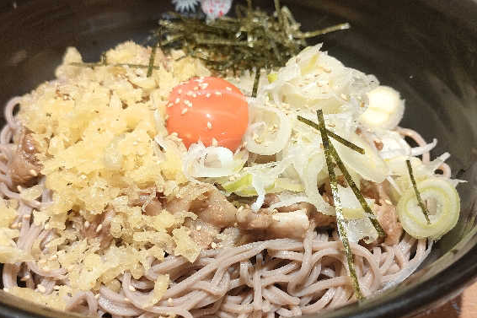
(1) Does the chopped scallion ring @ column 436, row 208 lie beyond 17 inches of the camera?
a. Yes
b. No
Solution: b
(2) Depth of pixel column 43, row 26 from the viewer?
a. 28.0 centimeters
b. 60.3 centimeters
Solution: a
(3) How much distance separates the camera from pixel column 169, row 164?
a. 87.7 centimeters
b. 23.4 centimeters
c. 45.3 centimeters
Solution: b
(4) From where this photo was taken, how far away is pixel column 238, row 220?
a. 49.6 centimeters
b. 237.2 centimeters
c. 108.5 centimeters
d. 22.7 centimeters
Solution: d
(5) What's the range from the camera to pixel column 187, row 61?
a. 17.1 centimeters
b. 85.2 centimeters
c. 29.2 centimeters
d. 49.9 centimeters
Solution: c
